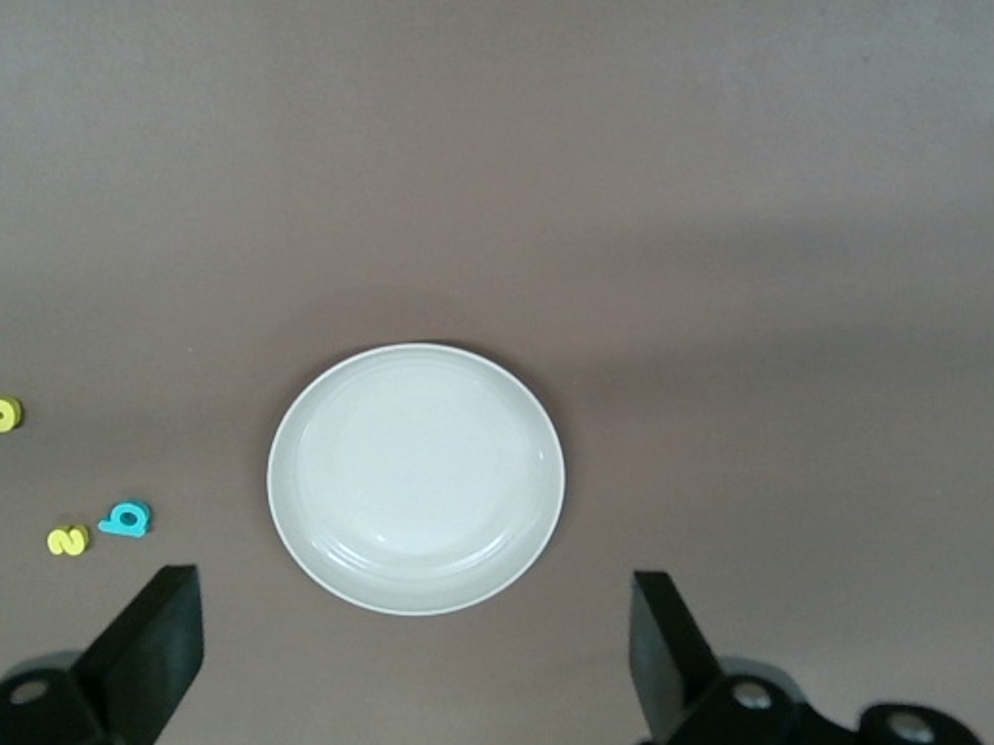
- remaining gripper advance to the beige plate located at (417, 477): 343 mm
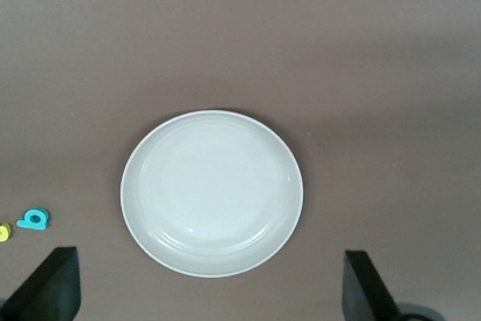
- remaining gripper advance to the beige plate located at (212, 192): 343 mm
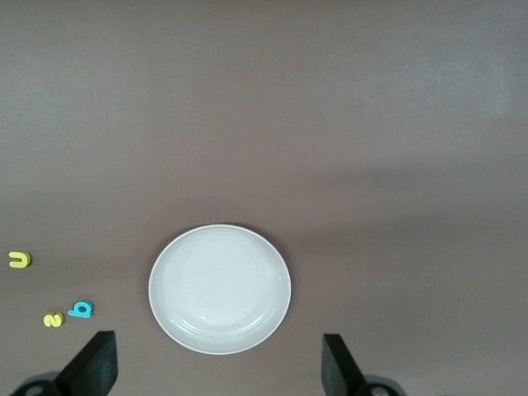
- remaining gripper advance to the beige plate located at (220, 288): 343 mm
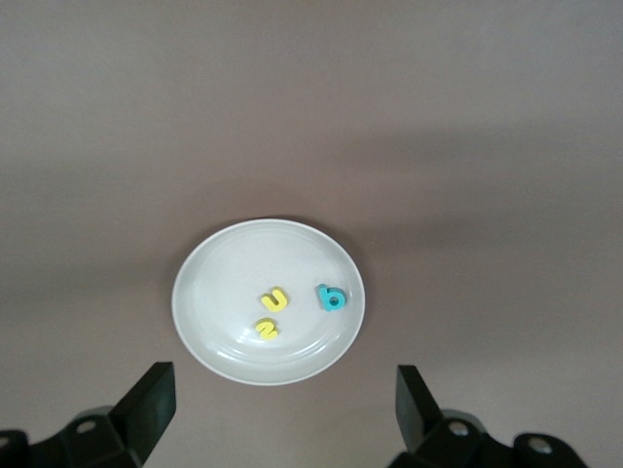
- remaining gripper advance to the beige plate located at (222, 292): 237 mm
